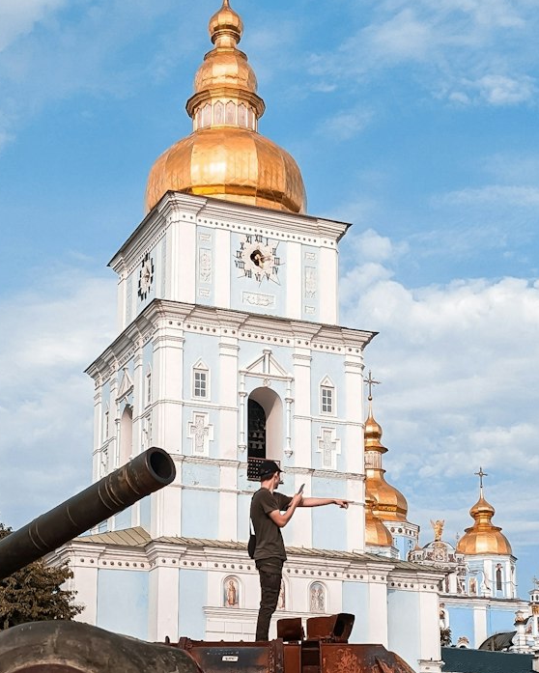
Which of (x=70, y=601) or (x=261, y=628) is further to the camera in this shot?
(x=70, y=601)

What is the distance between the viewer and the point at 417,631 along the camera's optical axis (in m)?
43.6

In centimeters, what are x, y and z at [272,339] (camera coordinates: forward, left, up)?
(4284, -11, -9)

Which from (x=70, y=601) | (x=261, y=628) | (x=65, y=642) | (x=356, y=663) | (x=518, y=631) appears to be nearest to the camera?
(x=65, y=642)

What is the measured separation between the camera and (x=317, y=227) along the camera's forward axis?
146 feet

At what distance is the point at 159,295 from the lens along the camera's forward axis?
42.7 meters

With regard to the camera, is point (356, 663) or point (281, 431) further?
point (281, 431)

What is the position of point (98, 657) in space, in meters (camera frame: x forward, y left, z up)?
(3.71, 0.45, -0.84)

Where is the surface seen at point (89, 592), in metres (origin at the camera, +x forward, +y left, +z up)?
(38.90, 4.96, -7.06)

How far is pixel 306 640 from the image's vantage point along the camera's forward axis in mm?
7719

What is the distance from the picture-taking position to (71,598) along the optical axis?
35.3m

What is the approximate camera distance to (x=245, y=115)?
4717cm

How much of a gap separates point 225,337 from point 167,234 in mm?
3642

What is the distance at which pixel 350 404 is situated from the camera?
43.3m

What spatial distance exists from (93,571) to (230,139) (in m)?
14.8

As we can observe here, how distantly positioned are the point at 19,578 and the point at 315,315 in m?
15.5

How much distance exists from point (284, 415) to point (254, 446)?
4.98 ft

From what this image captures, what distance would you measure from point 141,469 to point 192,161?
3967 cm

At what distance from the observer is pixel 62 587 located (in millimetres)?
38751

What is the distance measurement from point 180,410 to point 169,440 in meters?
1.06

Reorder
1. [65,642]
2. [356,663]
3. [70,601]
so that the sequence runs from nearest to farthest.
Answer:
[65,642]
[356,663]
[70,601]

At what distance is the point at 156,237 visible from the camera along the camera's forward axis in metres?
44.0

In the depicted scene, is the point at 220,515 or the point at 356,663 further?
the point at 220,515
